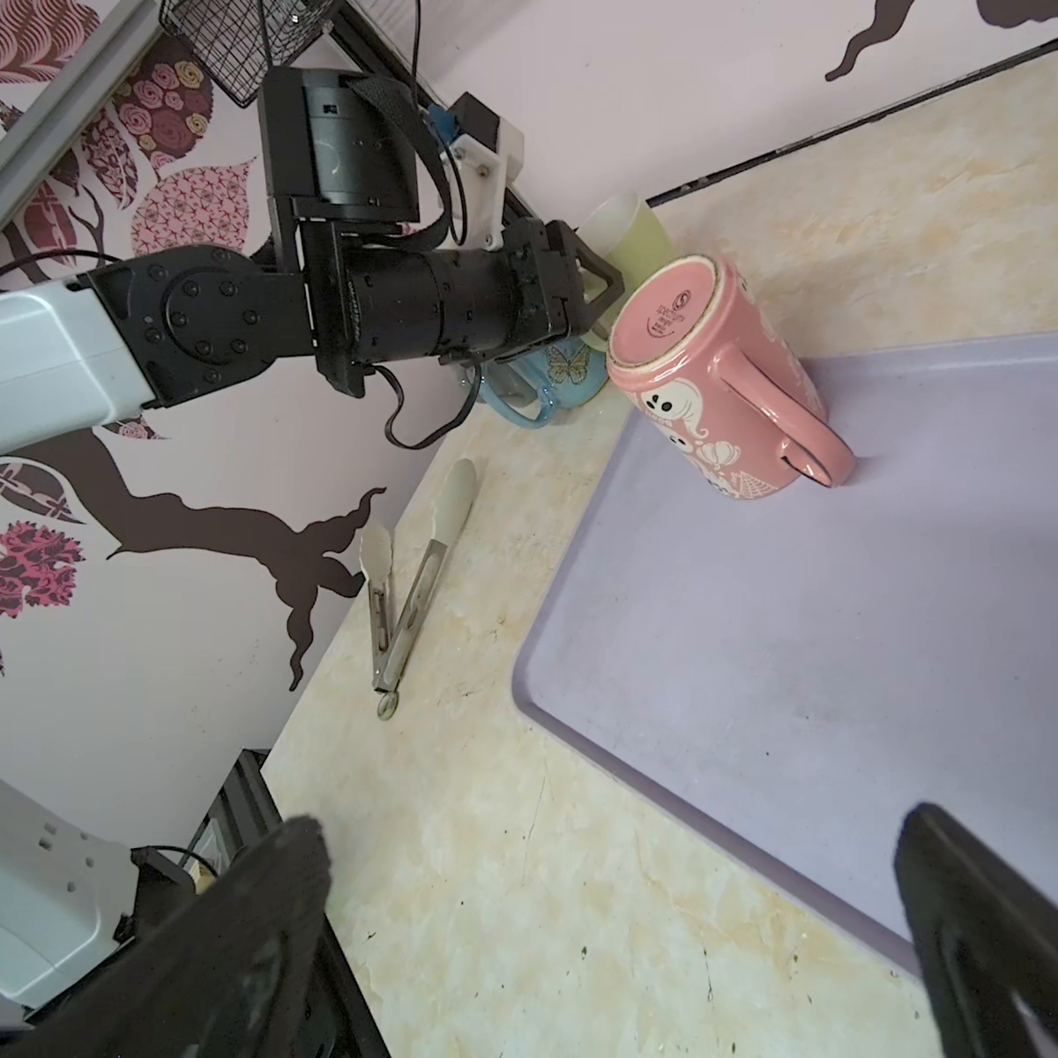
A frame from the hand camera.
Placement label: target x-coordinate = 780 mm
### The pink mug at (711, 393) length in m? Format: JSON
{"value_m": 0.143}

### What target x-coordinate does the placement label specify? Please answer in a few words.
780 mm

### Give your best guess for how wide the pink mug at (711, 393) is. In m, please. Format: JSON
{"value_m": 0.080}

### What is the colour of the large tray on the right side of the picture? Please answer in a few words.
Light purple

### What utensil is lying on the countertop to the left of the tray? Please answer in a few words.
A pair of tongs

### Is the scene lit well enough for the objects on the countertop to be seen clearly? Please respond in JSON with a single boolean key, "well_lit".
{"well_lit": true}

### distance from camera to the pink mug at (711, 393) in m? Format: JSON
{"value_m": 0.311}

